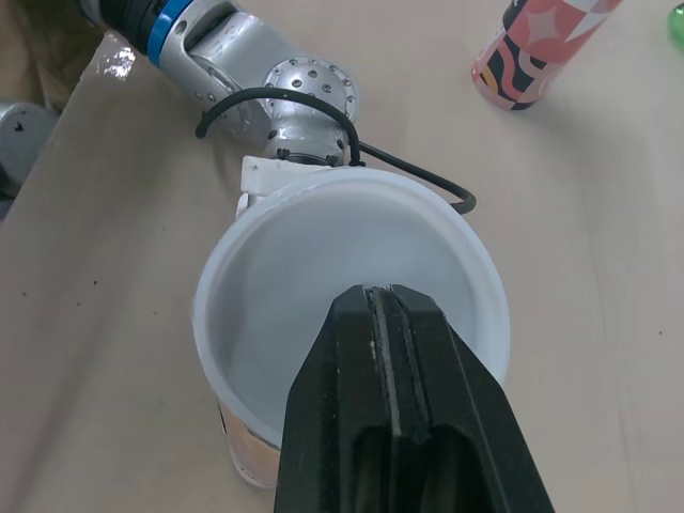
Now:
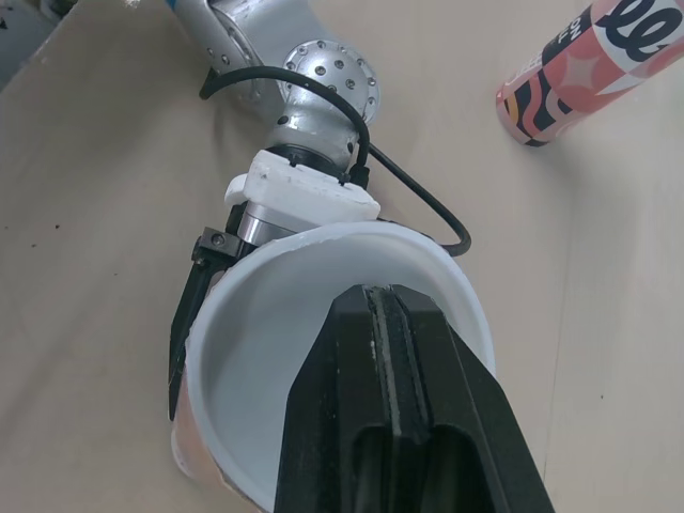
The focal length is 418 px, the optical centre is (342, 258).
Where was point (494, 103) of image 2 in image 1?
[471, 80]
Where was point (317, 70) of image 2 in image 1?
[294, 83]
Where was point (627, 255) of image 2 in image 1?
[645, 189]
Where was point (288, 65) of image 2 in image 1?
[266, 86]
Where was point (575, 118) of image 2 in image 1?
[552, 70]
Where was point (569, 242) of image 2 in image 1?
[581, 190]
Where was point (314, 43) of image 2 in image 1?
[287, 62]
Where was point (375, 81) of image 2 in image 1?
[350, 81]
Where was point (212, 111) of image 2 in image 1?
[211, 151]
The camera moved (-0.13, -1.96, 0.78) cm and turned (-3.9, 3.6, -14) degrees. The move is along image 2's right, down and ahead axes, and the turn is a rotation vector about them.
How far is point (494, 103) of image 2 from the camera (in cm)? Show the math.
Match in image 1: (471, 80)
Lens distortion: small
Without the rotation = (471, 80) rotated by (3.9, -3.6, 14) degrees = (489, 84)
Disparity in y = 84 − 103 = -19 px
Pixels from centre = 84 − 258 = -174 px
Depth = (focal length × move down − pixels from centre × move ahead) / disparity = (418 × (-1.96) − (-174) × 0.78) / (-19) = (-819.28 − (-135.72)) / (-19) = -683.56 / (-19) = 36.0 cm
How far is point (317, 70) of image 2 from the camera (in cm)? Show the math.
Match in image 1: (294, 83)
Lens distortion: small
Without the rotation = (294, 83) rotated by (3.9, -3.6, 14) degrees = (315, 38)
Disparity in y = 38 − 70 = -32 px
Pixels from centre = 38 − 258 = -220 px
Depth = (focal length × move down − pixels from centre × move ahead) / disparity = (418 × (-1.96) − (-220) × 0.78) / (-32) = (-819.28 − (-171.6)) / (-32) = -647.68 / (-32) = 20.2 cm
